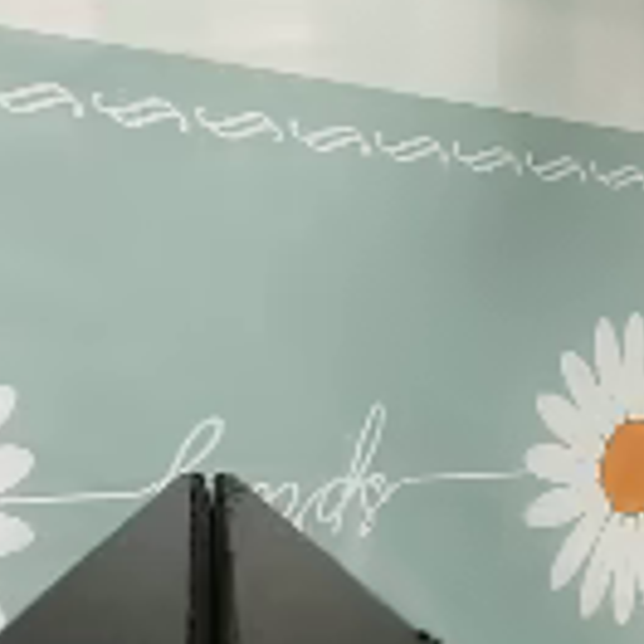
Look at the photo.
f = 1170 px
Prompt: What's the distance from my viewpoint to the surface at <95, 343>?
[1] 0.74 m
[2] 0.34 m
Response: 2

Prompt: Which is more close to camera, the surface at <539, 134> or the surface at <304, 475>?
[1] the surface at <539, 134>
[2] the surface at <304, 475>
Response: 2

Prompt: What depth does the camera see the surface at <592, 509> at?
[1] 0.46 m
[2] 0.11 m
[3] 0.22 m
Response: 1

